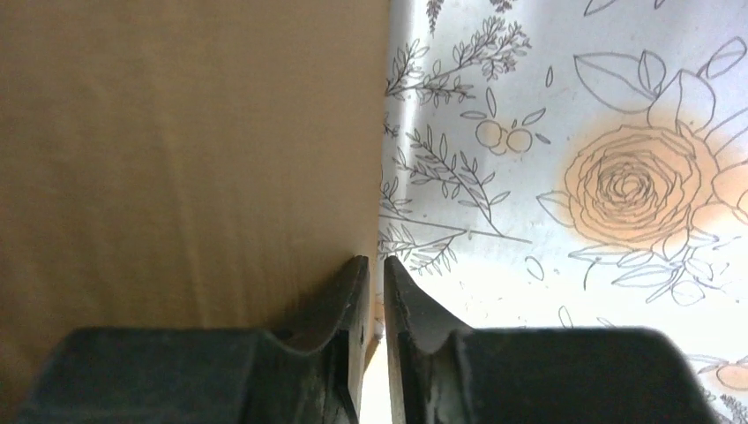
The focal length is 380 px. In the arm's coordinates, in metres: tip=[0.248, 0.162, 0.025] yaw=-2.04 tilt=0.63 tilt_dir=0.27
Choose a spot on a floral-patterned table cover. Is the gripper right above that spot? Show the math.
Floral-patterned table cover: pixel (564, 199)
Where the gripper would land: (397, 239)
Error right in the picture ~ 0.062 m
Error up in the picture ~ 0.029 m
Picture right, in the arm's axes = (cos(yaw), sin(yaw)) = (cos(-2.04), sin(-2.04)) = (-0.452, -0.892)
Picture up, in the arm's axes = (-sin(yaw), cos(yaw)) = (0.892, -0.452)
Move = error right * picture right + error up * picture up = 0.062 * (-0.452, -0.892) + 0.029 * (0.892, -0.452) = (-0.002, -0.068) m
New position = tip + move = (0.248, 0.162) + (-0.002, -0.068) = (0.246, 0.094) m
Length of the move = sqrt((-0.002)**2 + (-0.068)**2) = 0.068 m
Lined up (within 0.02 m)? 0.068 >= 0.02, so no
